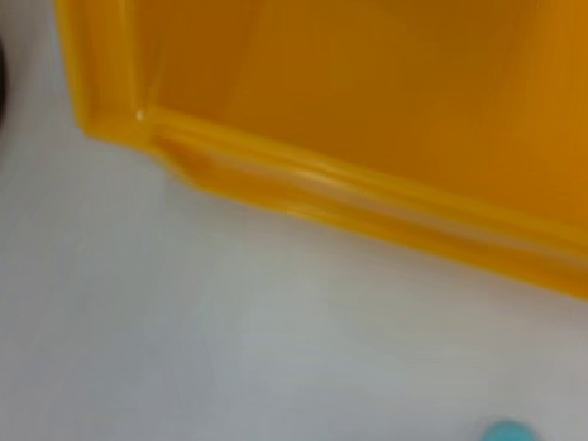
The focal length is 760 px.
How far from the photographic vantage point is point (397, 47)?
21.0 centimetres

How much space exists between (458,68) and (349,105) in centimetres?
3.2

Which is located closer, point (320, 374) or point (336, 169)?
point (336, 169)

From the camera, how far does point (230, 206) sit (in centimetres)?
20.9

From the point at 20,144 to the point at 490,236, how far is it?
130mm

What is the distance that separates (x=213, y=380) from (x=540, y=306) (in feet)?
0.291

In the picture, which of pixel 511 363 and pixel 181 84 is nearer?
pixel 181 84

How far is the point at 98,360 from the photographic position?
0.203 metres

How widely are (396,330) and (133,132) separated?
9.1cm

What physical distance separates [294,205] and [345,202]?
0.014 m

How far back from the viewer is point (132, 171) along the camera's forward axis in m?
0.211

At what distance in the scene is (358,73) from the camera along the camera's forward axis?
0.210 m

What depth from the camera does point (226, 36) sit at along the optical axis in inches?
7.59

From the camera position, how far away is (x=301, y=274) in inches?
8.06

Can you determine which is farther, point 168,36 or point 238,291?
point 238,291

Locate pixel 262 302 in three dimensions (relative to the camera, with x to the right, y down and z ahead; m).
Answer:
(-0.008, 0.022, 0.204)

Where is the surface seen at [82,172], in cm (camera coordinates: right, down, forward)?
(-5.7, -1.3, 21.2)

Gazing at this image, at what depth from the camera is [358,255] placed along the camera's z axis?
0.205 m

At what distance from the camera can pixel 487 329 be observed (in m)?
0.201

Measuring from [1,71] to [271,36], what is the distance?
0.240ft

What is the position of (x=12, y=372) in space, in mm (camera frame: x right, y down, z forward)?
(-73, 39, 204)
